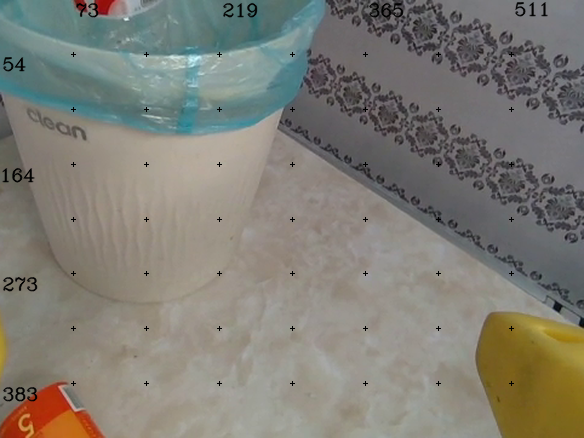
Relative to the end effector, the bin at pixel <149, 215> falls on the left.
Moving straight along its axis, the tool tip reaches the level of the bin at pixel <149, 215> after 25 cm.
